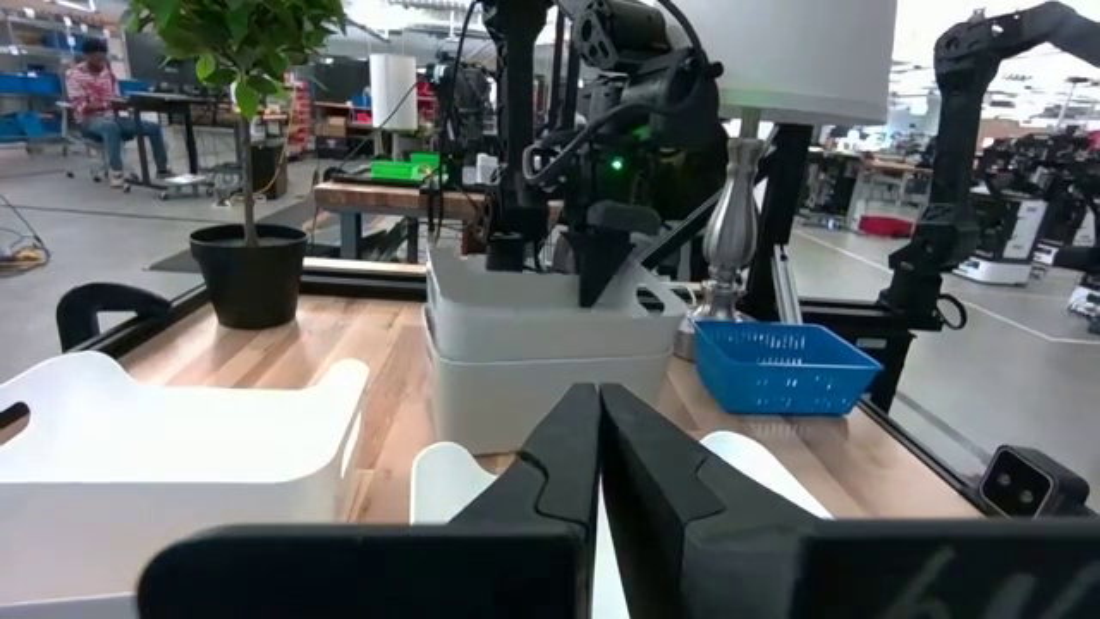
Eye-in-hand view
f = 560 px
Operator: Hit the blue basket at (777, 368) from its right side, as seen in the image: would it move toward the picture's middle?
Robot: yes
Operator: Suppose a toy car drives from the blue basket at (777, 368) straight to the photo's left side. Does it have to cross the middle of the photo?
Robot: yes
